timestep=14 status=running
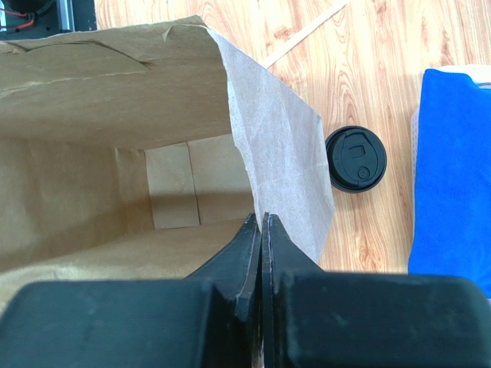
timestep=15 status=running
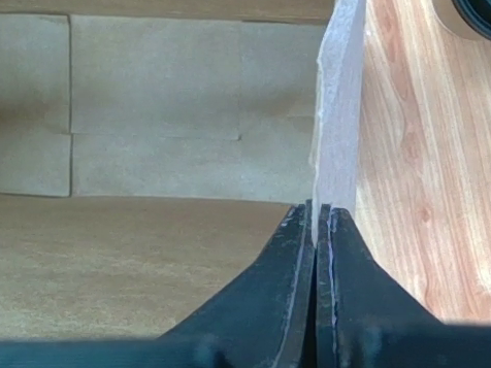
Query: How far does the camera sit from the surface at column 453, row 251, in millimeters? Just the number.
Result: 462
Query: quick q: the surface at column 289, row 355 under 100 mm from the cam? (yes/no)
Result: Yes.
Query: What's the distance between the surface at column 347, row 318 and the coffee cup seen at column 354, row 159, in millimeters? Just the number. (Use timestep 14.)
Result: 406
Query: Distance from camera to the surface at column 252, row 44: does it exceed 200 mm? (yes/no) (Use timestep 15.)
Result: Yes.
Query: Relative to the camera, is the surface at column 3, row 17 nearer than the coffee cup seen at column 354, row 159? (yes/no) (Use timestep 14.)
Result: No.
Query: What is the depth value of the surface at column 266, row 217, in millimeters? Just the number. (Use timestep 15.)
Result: 395
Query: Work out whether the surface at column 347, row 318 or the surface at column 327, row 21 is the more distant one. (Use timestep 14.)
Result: surface at column 327, row 21
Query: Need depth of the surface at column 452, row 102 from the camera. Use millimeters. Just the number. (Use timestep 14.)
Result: 411
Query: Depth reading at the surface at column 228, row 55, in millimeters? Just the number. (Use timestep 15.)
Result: 409
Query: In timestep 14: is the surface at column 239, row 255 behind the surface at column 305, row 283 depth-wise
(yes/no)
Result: Yes.
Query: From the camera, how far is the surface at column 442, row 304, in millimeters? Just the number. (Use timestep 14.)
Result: 31
